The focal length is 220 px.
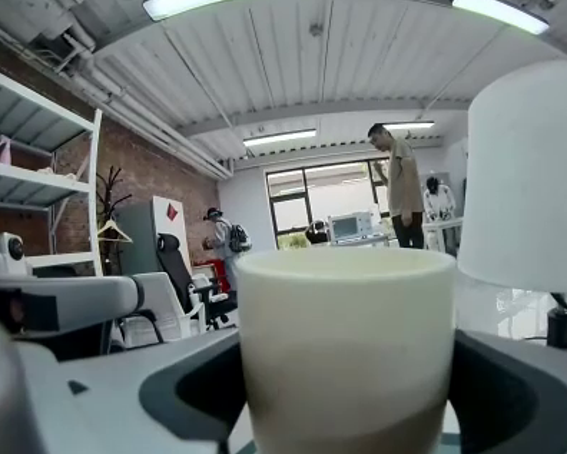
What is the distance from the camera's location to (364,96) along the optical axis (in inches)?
115.01

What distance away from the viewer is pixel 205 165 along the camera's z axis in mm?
4167

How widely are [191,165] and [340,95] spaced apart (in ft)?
9.916

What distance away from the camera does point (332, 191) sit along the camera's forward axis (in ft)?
15.950

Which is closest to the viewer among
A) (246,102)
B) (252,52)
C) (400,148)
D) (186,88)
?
(400,148)

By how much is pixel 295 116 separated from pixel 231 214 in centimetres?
281.6

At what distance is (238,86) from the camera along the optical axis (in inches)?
102.07

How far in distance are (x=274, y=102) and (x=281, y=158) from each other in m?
1.916

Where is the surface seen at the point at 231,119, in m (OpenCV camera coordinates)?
(-0.868, -1.652, 3.253)

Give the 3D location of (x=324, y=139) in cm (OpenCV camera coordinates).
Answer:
(83.8, -193.3, 450.1)

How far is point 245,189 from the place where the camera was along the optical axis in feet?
16.605

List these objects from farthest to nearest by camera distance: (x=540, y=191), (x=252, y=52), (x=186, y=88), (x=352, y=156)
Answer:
(x=352, y=156), (x=186, y=88), (x=252, y=52), (x=540, y=191)

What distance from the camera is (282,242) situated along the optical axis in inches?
196.95

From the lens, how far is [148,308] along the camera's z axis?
1336mm

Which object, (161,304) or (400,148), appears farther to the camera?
(400,148)

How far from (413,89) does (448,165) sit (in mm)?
2678

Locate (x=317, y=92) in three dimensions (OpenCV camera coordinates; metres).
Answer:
(0.404, -1.952, 2.813)

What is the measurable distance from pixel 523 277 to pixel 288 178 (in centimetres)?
498.2

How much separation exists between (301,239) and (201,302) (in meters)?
3.417

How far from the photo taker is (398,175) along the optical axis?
1.658 metres

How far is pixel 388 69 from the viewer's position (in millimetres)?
2258

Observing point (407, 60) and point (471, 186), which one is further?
point (407, 60)

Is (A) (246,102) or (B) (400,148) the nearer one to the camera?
(B) (400,148)
